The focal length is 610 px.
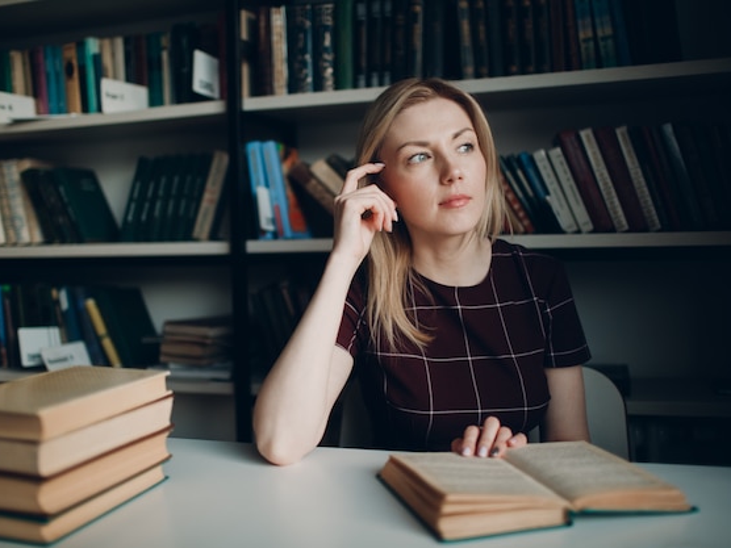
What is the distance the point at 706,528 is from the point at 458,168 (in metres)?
0.78

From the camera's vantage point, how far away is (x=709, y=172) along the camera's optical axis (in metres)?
1.48

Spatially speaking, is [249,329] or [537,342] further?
[249,329]

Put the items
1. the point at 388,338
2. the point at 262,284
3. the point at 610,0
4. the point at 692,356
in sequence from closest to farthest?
the point at 388,338, the point at 610,0, the point at 692,356, the point at 262,284

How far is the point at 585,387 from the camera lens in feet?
4.18

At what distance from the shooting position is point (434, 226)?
1.27m

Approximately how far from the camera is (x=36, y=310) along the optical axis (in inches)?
78.9

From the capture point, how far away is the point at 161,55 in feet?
6.30

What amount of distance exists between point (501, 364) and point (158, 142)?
5.06 ft

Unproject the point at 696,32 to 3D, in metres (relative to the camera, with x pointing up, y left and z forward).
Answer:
(0.67, -0.91, 1.70)

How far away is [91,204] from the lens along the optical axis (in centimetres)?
207

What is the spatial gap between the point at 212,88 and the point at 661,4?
122 cm

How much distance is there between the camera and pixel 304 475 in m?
0.86

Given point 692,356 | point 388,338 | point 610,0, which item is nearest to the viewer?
point 388,338

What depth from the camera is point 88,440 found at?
2.29ft

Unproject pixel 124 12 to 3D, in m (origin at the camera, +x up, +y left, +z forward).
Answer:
(0.90, 0.83, 2.09)

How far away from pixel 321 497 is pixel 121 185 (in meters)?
1.79

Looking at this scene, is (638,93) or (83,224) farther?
(83,224)

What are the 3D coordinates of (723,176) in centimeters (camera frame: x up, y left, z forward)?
(23, -85, 147)

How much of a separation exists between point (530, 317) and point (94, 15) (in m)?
1.81

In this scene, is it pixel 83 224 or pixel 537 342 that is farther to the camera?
pixel 83 224

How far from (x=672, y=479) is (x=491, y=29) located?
118cm

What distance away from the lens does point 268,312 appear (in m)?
1.81
